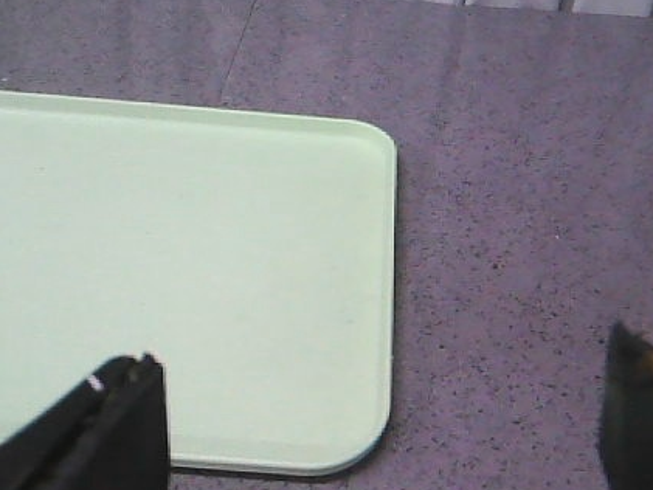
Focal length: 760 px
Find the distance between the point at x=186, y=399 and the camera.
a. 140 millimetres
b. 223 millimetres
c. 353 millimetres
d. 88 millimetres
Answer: c
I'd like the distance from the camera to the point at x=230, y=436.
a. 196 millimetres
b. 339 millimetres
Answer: b
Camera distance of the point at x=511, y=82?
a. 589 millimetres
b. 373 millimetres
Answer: a
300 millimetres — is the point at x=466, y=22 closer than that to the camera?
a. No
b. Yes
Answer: a
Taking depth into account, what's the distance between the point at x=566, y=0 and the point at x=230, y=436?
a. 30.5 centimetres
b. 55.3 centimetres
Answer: b
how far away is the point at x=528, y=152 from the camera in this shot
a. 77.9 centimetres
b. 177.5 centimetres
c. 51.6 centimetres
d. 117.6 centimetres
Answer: c
